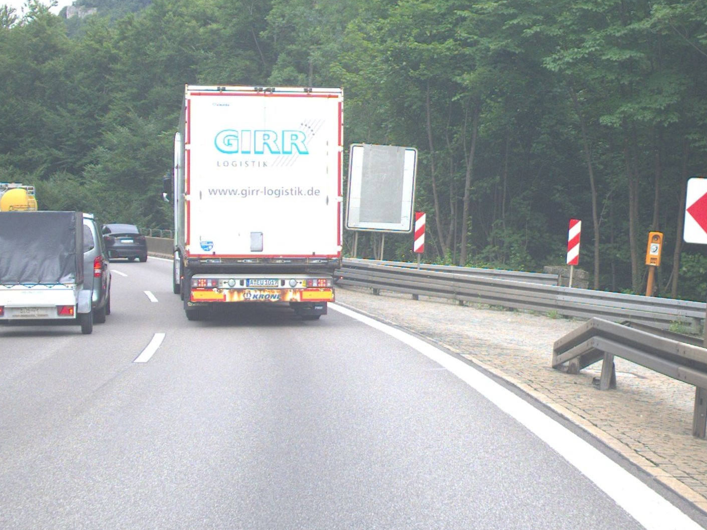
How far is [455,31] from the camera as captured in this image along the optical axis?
5094 centimetres

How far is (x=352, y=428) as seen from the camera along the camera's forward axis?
13609 millimetres

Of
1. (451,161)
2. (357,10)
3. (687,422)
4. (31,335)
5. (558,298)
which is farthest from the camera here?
(357,10)

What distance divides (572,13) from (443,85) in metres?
8.16

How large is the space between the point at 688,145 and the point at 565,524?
3930 cm

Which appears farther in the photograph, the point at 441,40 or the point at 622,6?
the point at 441,40

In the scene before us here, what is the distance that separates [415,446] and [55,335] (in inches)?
503

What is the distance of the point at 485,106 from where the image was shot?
53.1 m

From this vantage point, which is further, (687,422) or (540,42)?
(540,42)

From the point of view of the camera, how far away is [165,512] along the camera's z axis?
9.48 m

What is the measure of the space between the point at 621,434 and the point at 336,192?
46.9 ft

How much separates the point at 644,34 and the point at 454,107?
15.3 meters

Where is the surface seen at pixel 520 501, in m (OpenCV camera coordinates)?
(0.97, 1.36, 9.93)

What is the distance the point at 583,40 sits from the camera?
4892cm

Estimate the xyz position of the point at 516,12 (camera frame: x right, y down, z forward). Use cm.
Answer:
(443, -683, 4659)

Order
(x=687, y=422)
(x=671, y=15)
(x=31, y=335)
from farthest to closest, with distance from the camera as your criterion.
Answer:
1. (x=671, y=15)
2. (x=31, y=335)
3. (x=687, y=422)

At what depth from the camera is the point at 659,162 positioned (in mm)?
54444

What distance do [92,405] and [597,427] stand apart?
4.64m

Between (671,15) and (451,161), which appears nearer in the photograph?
(671,15)

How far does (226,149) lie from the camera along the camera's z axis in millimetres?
26947

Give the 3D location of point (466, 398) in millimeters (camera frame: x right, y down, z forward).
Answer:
(1052, 1241, 16027)

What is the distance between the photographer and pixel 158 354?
21471mm

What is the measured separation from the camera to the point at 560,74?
55285 millimetres
